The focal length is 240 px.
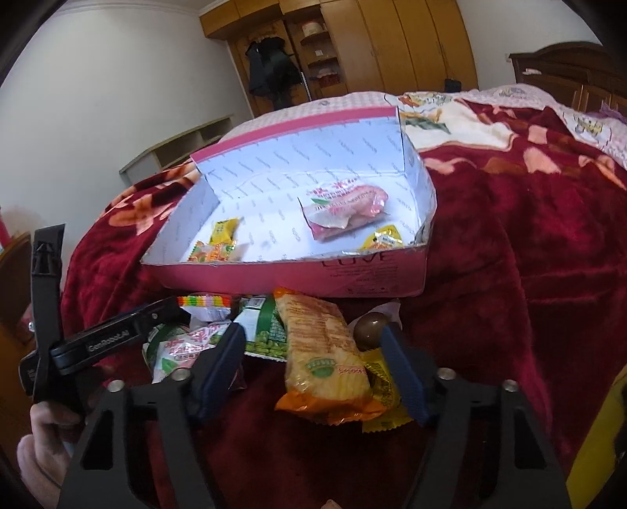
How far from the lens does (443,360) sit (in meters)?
0.111

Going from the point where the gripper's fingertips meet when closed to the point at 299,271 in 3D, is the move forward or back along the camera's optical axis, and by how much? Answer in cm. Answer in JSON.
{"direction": "forward", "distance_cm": 2.4}

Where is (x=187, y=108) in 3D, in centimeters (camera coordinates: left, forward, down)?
(126.1, 177.6, -153.3)

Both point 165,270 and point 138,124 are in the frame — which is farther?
point 138,124

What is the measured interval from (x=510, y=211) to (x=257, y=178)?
300 mm

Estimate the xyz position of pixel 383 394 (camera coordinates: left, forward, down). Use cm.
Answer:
(-3.2, 9.6, 6.1)

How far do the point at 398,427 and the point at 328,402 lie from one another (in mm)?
55

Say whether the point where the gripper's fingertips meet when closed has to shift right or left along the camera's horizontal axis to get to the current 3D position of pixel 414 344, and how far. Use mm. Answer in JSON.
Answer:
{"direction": "right", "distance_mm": 59}

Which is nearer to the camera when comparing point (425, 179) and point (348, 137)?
point (425, 179)

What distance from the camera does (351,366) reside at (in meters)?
0.101

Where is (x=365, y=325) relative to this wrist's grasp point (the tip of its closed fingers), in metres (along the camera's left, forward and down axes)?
(-0.031, 0.018, 0.004)

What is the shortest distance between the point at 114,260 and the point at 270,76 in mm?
3183

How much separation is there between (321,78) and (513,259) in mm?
3254

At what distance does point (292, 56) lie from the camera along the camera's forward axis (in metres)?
2.308

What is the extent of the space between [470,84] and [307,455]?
329.8 cm

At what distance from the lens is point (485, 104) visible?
0.484m

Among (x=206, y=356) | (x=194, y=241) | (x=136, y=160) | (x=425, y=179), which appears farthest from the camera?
(x=136, y=160)

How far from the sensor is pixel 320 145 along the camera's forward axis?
24.8 centimetres

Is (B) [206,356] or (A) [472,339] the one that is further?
(A) [472,339]

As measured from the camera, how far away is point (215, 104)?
86.46 inches

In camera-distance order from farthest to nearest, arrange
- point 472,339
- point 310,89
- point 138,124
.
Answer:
point 310,89 > point 138,124 > point 472,339

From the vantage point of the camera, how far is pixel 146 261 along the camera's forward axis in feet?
0.742

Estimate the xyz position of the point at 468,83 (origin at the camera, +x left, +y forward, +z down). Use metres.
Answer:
(-1.783, 1.771, -2.085)

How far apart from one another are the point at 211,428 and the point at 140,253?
28.3cm

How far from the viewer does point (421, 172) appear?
7.00 inches

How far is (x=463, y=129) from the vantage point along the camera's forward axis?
1.381 ft

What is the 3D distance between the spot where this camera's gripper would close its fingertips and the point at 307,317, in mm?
10
